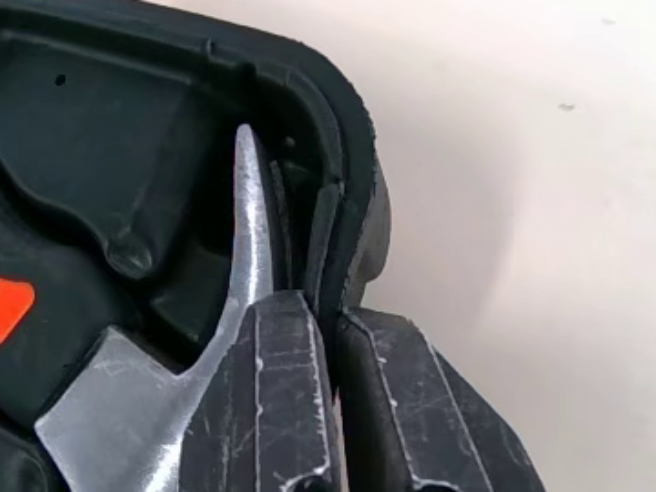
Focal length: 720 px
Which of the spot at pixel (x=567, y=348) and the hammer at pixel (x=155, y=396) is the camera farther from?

My answer is the spot at pixel (x=567, y=348).

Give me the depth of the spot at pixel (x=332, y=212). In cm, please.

Close to 11.0 centimetres.

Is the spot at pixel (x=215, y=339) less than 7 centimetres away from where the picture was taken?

No

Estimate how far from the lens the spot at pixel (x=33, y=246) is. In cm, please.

12.4 centimetres.

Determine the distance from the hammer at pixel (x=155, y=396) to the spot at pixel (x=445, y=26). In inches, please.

My estimate is 4.4 inches.

